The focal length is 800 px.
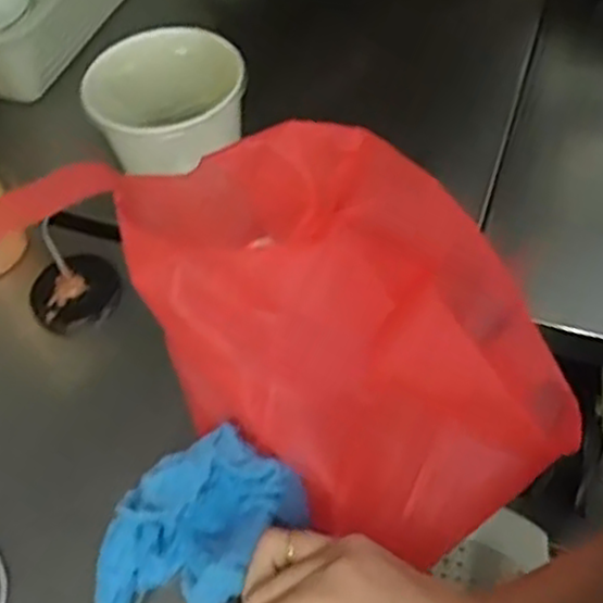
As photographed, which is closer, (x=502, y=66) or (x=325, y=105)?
(x=502, y=66)

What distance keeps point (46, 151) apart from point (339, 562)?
2.056 feet

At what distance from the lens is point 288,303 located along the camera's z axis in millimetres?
434

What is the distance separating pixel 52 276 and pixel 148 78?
19.0 centimetres

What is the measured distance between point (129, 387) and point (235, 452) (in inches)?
13.35

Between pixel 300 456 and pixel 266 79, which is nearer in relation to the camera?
pixel 300 456

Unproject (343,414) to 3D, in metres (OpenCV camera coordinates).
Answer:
(0.023, 0.061, 0.445)

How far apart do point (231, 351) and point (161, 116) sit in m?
0.30

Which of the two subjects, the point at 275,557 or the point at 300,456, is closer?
the point at 275,557

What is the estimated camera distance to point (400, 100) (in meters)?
1.31

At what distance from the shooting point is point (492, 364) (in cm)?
42.7

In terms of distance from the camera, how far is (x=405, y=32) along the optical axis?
1.21 m

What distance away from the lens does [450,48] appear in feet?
3.89

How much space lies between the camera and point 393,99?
4.287ft

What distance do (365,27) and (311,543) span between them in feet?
3.27

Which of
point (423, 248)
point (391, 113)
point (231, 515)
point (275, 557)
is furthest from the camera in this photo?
point (391, 113)

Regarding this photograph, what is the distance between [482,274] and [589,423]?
1.928ft

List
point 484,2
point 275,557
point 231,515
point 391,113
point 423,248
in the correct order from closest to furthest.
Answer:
1. point 275,557
2. point 423,248
3. point 231,515
4. point 484,2
5. point 391,113

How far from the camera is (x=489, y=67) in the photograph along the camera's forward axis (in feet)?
3.91

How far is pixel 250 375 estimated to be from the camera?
46.1 cm

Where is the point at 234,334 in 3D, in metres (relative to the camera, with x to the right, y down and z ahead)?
(-0.037, 0.018, 0.453)

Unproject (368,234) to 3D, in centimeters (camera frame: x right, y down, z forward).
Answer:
(3.7, -3.7, 44.3)

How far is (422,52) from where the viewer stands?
121.3 cm
